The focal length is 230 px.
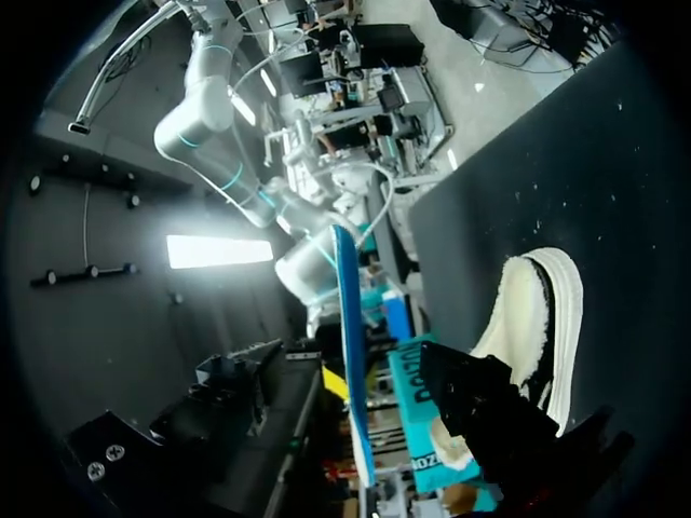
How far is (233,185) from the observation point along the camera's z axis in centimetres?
52.6

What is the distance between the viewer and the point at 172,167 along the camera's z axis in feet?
6.13

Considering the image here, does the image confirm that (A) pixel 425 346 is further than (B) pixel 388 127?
No

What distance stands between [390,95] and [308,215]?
165.9 centimetres

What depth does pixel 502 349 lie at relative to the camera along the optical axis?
0.18 meters

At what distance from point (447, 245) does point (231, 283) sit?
3711mm

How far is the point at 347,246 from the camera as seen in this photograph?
129 mm

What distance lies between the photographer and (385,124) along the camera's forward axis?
2.00 m

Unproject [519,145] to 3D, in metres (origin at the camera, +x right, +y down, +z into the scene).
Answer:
(0.162, -0.117, 0.153)

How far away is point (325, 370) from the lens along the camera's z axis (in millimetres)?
190

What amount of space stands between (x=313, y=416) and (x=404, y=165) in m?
4.65

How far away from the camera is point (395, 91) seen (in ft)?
4.74

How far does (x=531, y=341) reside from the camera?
0.13m

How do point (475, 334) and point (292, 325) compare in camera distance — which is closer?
point (475, 334)

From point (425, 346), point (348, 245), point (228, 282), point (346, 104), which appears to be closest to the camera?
point (425, 346)

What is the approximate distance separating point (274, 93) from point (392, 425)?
769.0 cm

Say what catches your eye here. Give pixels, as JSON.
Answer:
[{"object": "insole", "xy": [346, 312]}]

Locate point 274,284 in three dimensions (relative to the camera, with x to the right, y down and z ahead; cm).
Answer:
(-179.8, 43.5, 509.6)
